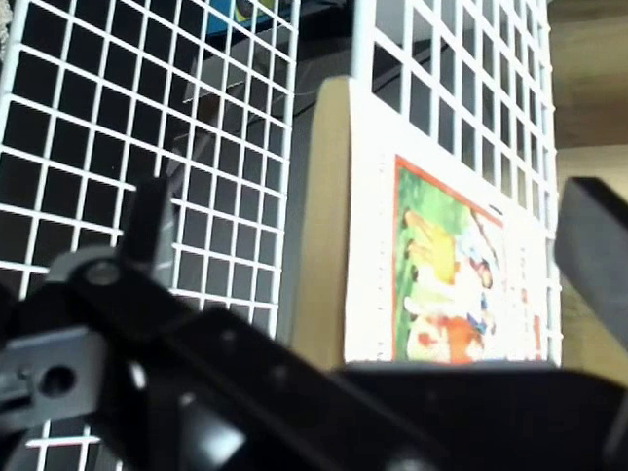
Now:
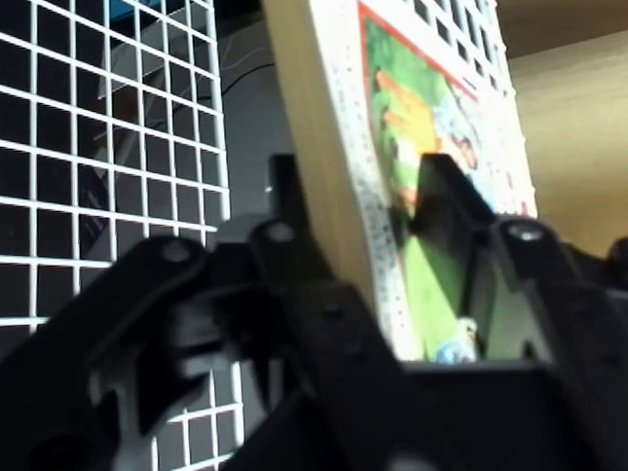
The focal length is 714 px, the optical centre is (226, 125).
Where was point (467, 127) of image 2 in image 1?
[487, 251]
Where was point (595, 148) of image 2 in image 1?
out of view
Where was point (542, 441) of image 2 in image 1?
on the gripper
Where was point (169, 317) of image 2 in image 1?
on the gripper
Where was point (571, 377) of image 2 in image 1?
on the gripper
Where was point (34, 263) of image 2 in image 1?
hidden
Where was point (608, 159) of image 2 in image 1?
out of view
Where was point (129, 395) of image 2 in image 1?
on the gripper
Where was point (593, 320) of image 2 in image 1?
on the gripper
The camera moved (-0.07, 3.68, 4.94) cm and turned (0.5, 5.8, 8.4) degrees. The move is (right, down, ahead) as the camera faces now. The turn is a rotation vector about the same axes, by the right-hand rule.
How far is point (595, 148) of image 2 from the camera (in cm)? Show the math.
In image 1: out of view, so can't triangulate
Depth by eye ≈ 50.6 cm
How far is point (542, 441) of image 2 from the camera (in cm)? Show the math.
In image 1: it moves with the camera, so can't triangulate
Depth by eye ≈ 8.3 cm
